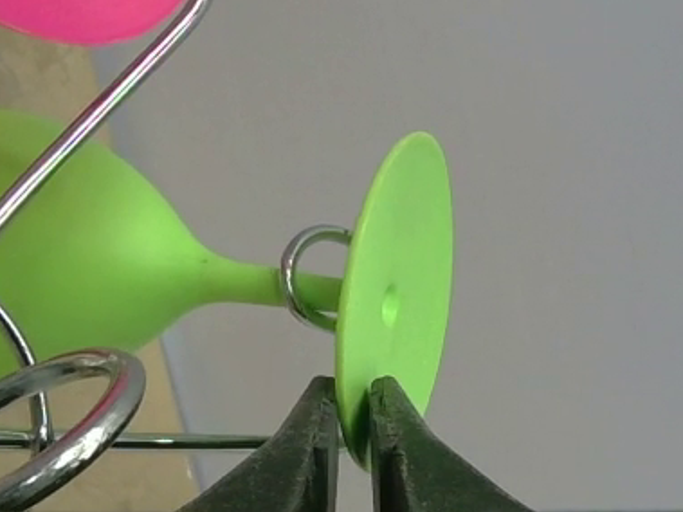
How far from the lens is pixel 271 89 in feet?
1.610

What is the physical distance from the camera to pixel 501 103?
415mm

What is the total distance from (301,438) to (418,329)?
8.2cm

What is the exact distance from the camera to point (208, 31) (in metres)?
0.506

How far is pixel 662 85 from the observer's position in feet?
1.221

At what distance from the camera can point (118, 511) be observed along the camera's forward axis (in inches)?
19.69

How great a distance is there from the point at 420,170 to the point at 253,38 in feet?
1.178

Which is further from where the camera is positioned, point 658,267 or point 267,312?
point 267,312

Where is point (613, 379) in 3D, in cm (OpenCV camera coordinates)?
(16.0, 7.2, 40.7)

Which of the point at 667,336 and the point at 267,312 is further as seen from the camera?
the point at 267,312

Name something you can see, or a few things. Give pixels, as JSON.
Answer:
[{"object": "green glass", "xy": [8, 237]}]

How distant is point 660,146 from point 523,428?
187mm

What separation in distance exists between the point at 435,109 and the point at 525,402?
19.0cm

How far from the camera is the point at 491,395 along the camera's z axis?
1.468 feet

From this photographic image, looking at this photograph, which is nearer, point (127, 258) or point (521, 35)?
point (127, 258)

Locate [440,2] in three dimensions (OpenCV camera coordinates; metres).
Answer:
(0.058, -0.147, 0.424)

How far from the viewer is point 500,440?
0.450 meters

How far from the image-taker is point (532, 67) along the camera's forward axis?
403mm
